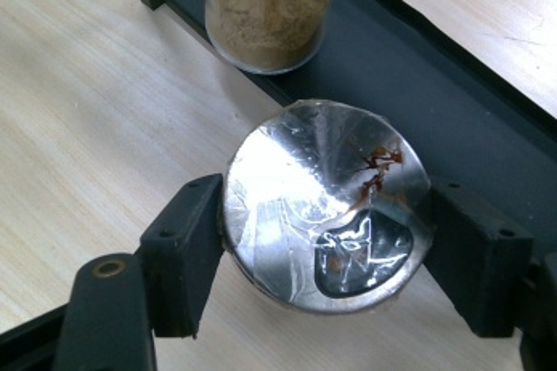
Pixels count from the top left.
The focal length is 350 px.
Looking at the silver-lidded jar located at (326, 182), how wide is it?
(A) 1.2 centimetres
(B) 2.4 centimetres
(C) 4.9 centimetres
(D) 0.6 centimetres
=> (C)
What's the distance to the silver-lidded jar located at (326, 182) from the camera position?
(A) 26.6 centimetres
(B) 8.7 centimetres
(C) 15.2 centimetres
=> (B)
